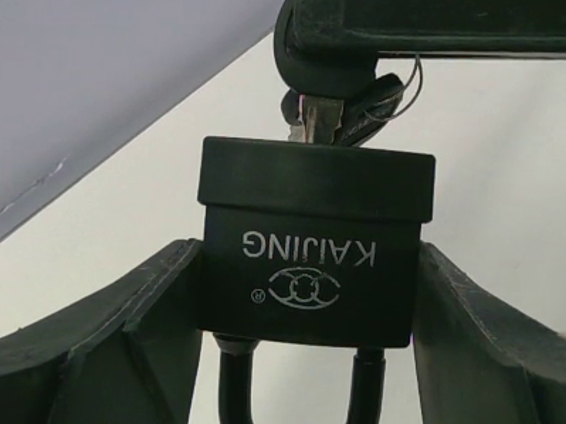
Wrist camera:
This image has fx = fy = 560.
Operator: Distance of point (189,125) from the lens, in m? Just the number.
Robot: 0.583
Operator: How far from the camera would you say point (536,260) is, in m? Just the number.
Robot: 0.349
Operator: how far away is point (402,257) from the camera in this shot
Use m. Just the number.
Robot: 0.130
